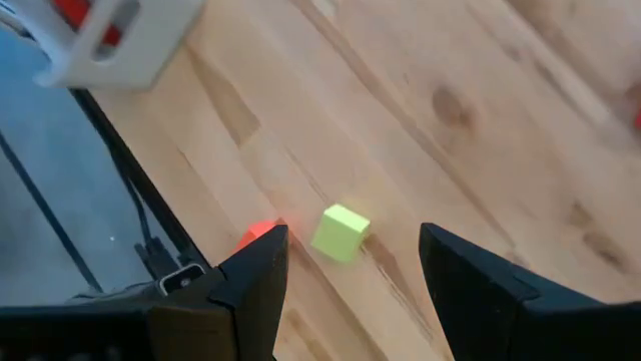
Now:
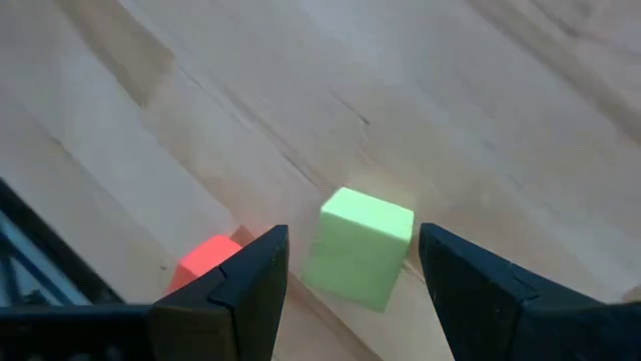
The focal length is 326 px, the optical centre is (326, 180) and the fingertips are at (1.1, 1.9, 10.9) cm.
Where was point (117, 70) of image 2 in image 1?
[228, 125]
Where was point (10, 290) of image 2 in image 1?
[144, 233]
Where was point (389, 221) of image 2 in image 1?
[357, 224]
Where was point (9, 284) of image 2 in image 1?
[144, 229]
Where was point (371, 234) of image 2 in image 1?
[347, 229]
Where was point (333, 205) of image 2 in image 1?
[330, 211]
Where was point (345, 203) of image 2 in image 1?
[336, 211]
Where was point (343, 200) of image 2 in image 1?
[336, 210]
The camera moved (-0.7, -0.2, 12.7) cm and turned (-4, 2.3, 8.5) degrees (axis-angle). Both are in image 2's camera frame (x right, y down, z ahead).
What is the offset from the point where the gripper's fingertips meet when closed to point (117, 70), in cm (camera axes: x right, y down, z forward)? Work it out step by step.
Match in image 1: (228, 125)
Lens distortion: small
With the camera's turn undone = (228, 125) rotated by (4, -2.3, -8.5) degrees = (203, 117)
Parallax in x = 203 - 117 = 86 px
Pixels from centre = 203 - 326 = -123 px
Depth = (focal length * move right - pixels from centre * move ahead) / parallax = (326 * (-0.7) - (-123) * 12.7) / 86 = (-228.2 - (-1562.1)) / 86 = 1333.9 / 86 = 15.5 cm
Right of the camera: about -10.1 cm
Down from the camera: about -5.3 cm
Offset = (right, down, depth) - fingertips = (-10.1, -5.3, 15.5) - (1.1, 1.9, 10.9) = (-11.2, -7.2, 4.6) cm
Between the fingers? no
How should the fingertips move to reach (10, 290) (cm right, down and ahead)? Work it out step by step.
Match in image 1: (144, 233)
Lens distortion: small
With the camera's turn undone = (144, 233) rotated by (4, -2.3, -8.5) degrees = (137, 238)
Parallax in x = 137 - 10 = 127 px
Pixels from centre = 137 - 326 = -189 px
Depth = (focal length * move right - pixels from centre * move ahead) / parallax = (326 * (-0.7) - (-189) * 12.7) / 127 = (-228.2 - (-2400.3)) / 127 = 2172.1 / 127 = 17.1 cm
Right of the camera: about -16.8 cm
Down from the camera: about 5.8 cm
Offset = (right, down, depth) - fingertips = (-16.8, 5.8, 17.1) - (1.1, 1.9, 10.9) = (-17.9, 3.9, 6.2) cm
Between the fingers? no
